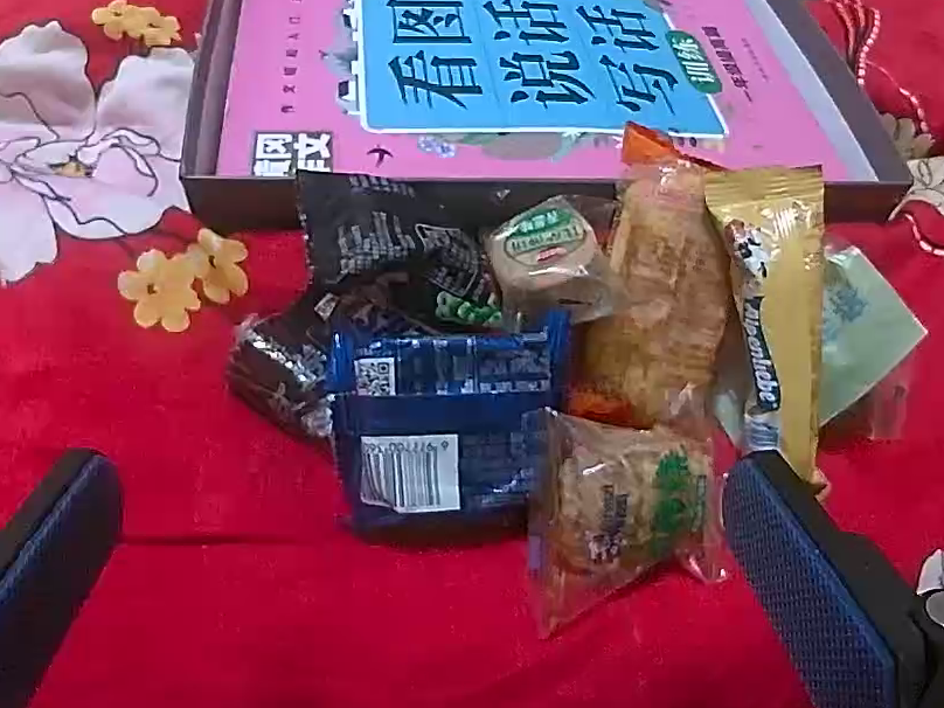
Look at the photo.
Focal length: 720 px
For the blue packet at x=434, y=442 to end up at the gold bar, does it shift right or left? right
depth check: moving the blue packet at x=434, y=442 to the pink book, does it go closer to the camera or farther from it? farther
Does the pink book have to move farther from or closer to the camera to get to the pale green packet at x=866, y=324? closer
